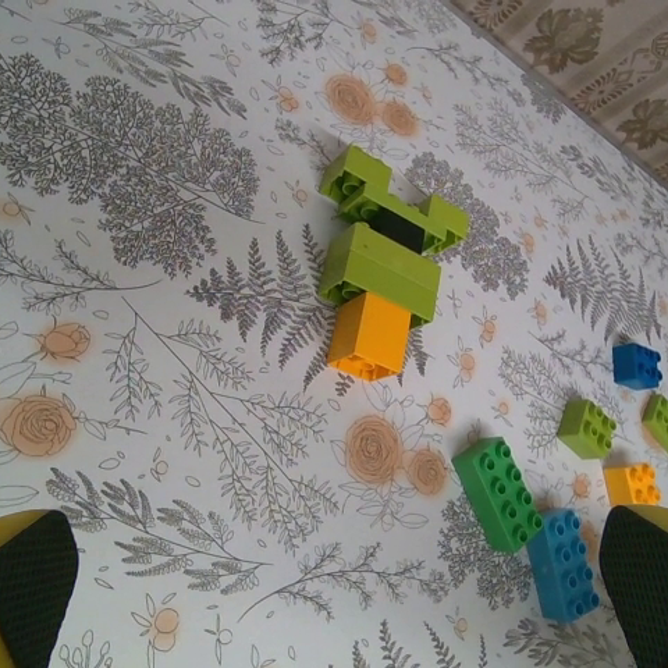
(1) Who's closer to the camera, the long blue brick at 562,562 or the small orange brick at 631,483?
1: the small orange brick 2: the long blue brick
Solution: 2
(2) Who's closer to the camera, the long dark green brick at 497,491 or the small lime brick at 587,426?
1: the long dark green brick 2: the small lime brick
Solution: 1
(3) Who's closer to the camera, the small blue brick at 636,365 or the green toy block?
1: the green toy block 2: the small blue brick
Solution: 1
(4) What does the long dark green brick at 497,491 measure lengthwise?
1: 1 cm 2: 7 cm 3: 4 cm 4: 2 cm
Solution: 2
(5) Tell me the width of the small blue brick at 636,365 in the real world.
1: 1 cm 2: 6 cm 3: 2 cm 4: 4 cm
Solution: 4
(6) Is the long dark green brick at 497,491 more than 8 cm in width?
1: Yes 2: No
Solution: 2
